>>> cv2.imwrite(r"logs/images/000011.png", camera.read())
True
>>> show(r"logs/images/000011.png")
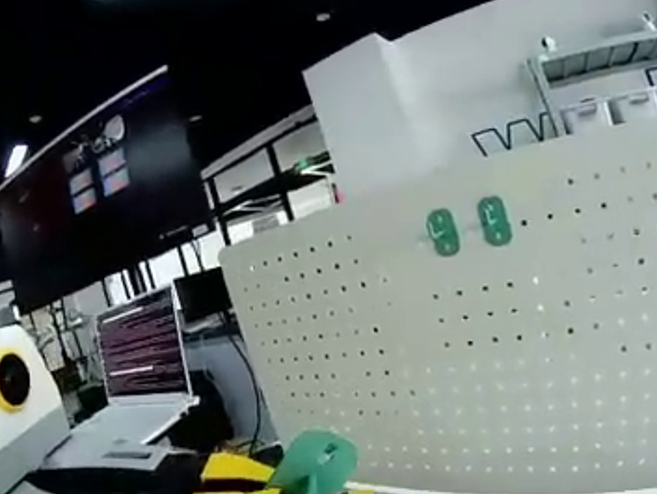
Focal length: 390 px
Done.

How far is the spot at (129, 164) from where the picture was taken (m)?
0.68 m
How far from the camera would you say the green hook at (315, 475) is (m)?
0.11 m
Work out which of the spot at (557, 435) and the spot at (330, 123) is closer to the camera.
the spot at (557, 435)
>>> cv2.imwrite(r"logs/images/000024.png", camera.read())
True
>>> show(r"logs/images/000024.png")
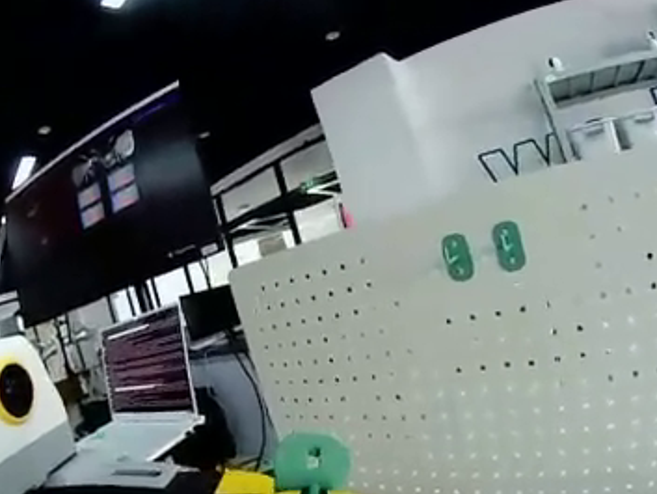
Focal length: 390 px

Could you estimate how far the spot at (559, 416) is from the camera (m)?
0.31 m
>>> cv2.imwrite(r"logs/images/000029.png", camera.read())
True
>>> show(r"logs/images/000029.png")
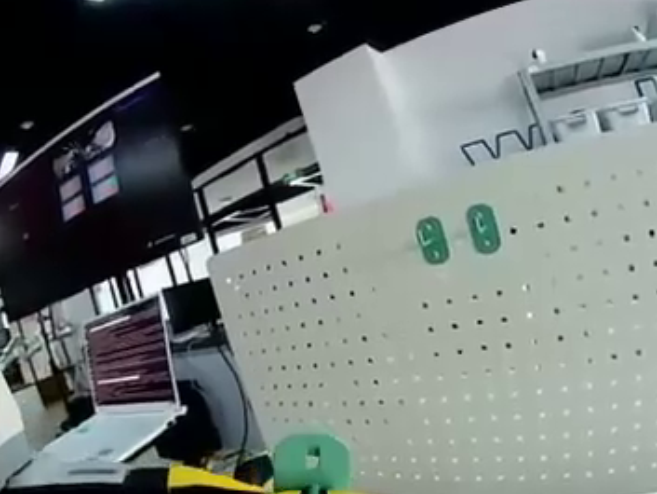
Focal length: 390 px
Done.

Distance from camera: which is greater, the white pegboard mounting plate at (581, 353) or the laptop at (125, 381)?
the laptop
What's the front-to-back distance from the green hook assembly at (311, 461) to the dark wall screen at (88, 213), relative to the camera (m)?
0.57 m
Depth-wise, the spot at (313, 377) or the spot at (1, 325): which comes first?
the spot at (313, 377)
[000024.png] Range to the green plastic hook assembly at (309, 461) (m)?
0.11 m
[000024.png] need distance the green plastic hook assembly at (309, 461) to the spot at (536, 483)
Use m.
0.36 m
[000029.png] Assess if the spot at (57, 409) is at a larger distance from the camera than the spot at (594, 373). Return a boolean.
true
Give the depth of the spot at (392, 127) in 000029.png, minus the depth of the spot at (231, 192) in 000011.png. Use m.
-2.05 m
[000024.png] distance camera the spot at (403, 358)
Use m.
0.40 m
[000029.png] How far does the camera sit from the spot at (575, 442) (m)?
0.30 m
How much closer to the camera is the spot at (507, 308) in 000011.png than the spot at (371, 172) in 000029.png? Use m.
2.51 m
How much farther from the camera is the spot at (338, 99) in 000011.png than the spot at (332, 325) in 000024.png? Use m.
2.51 m
